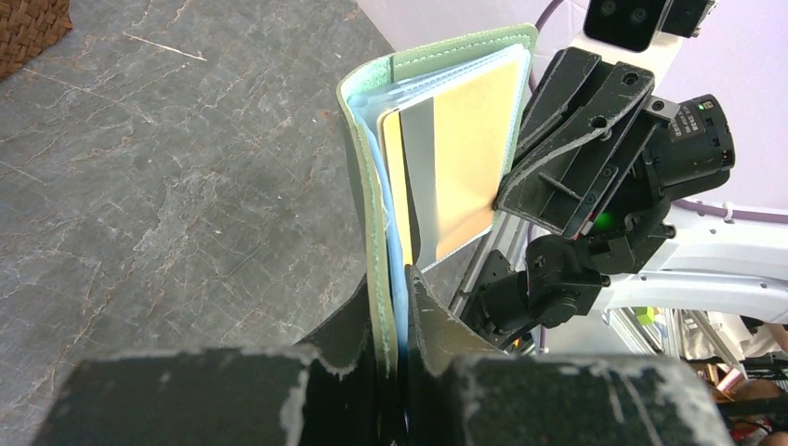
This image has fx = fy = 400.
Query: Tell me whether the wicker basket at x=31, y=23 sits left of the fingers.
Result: yes
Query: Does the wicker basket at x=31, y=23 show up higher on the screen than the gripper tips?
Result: yes
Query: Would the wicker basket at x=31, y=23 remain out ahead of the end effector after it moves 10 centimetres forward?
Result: yes
